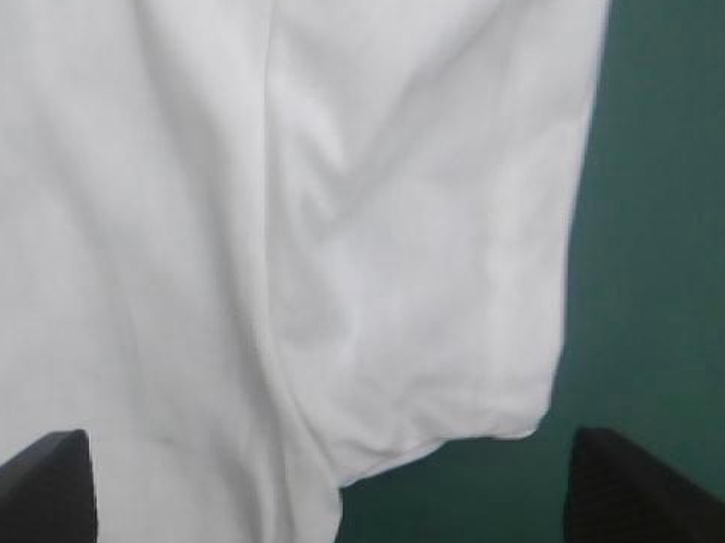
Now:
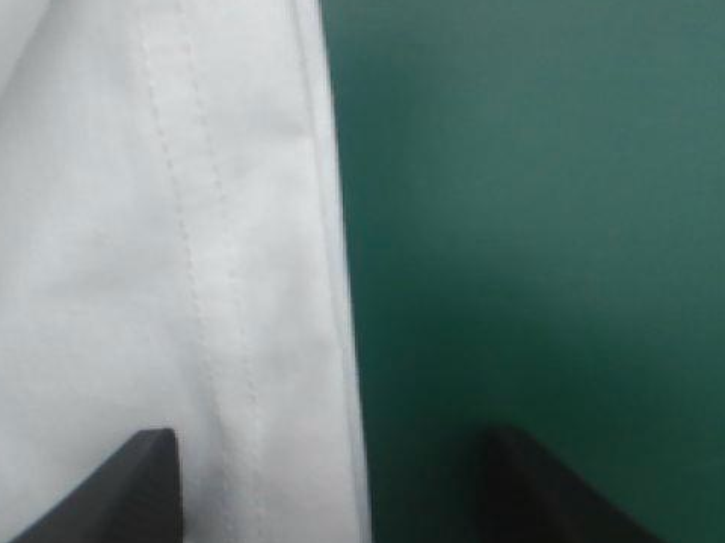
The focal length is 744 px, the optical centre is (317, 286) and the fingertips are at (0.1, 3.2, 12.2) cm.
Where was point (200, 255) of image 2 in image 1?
[503, 174]
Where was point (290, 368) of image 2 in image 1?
[536, 242]
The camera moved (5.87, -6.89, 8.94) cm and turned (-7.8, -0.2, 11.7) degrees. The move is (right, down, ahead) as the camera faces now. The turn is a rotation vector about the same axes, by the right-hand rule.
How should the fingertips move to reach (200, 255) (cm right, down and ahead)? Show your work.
Same point in image 1: (503, 174)
Lens distortion: small
With the camera's turn undone = (503, 174) rotated by (7.8, 0.2, -11.7) degrees = (474, 31)
Shift in x = 474 − 200 = 274 px
Pixels from centre = 474 − 317 = 157 px
Depth = (focal length × move right − pixels from centre × move ahead) ÷ shift = (744 × 5.87 − 157 × 8.94) ÷ 274 = (4367.28 − 1403.58) ÷ 274 = 2963.7 ÷ 274 = 10.8 cm
Right of the camera = (x − centre x) × depth ÷ focal length = (200 − 317) × 10.8 ÷ 744 = -1.7 cm
Down from the camera = (y − centre y) × depth ÷ focal length = (255 − 286) × 10.8 ÷ 744 = -0.5 cm
From the fingertips = (right, down, depth) − fingertips = (-1.7, -0.5, 10.8) − (0.1, 3.2, 12.2) = (-1.8, -3.7, -1.4) cm
Between the fingers? no
